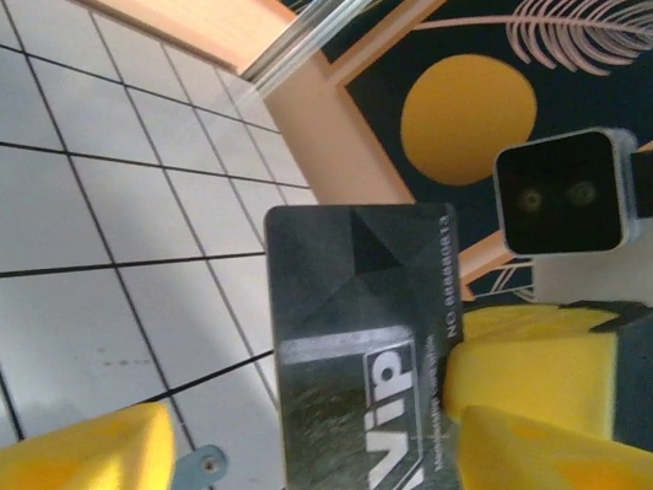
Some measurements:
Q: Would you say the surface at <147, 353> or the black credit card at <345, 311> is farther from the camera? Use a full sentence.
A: Given the surface at <147, 353> and the black credit card at <345, 311>, the farther one from the lens is the surface at <147, 353>.
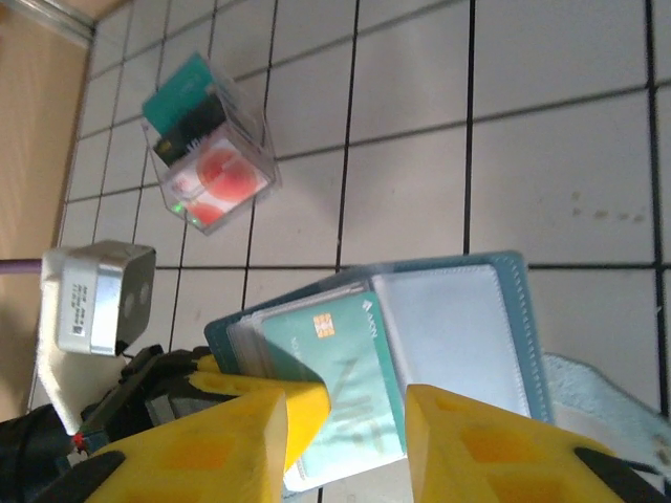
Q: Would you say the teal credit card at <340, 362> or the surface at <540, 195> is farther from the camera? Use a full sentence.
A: Given the teal credit card at <340, 362> and the surface at <540, 195>, the farther one from the lens is the surface at <540, 195>.
